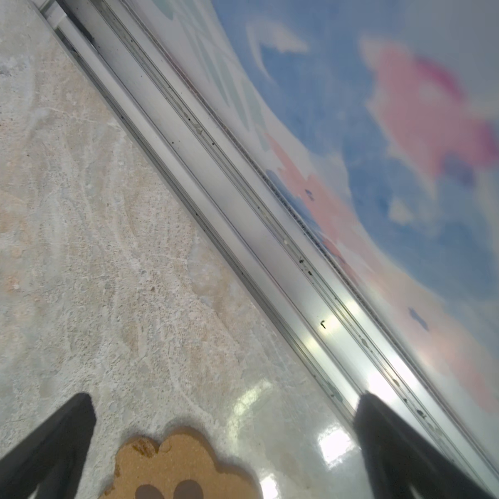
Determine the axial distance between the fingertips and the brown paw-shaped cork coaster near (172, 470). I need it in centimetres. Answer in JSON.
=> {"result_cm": 4.2}
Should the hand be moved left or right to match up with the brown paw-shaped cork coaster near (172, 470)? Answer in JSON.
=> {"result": "left"}
